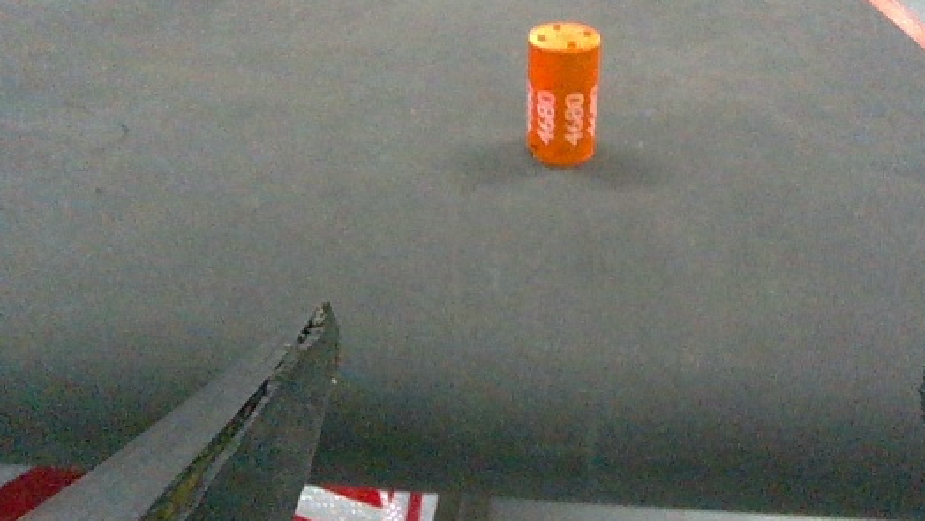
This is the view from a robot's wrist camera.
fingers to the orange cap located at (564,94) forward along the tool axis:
33 centimetres
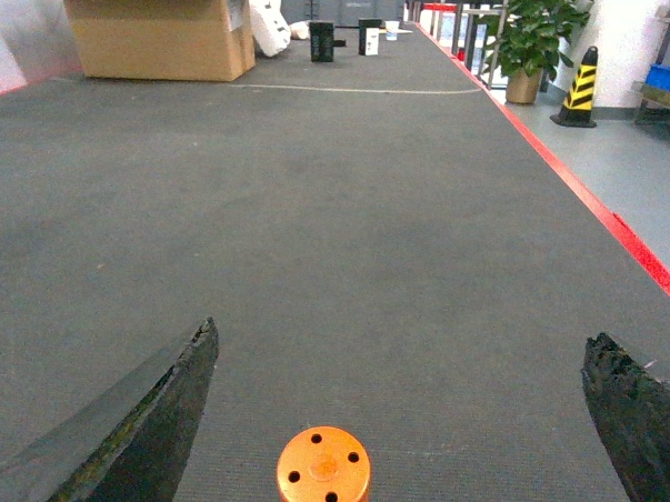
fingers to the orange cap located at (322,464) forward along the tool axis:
6 centimetres
